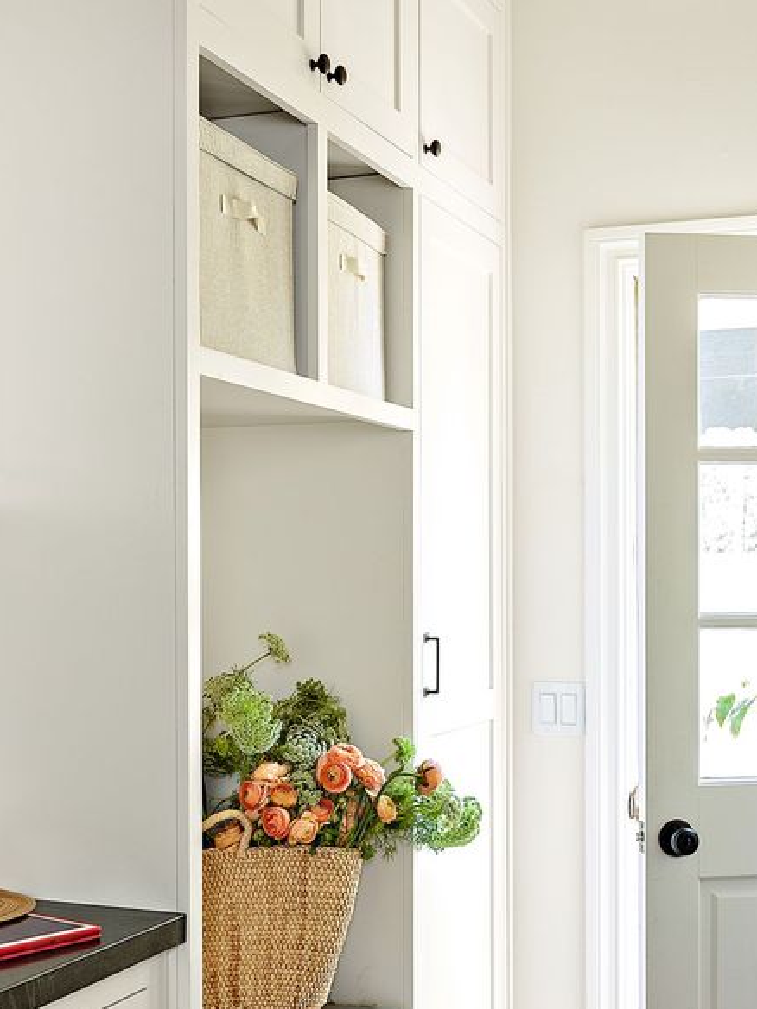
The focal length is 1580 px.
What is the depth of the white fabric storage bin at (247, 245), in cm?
226.4
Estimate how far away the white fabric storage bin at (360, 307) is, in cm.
267.6
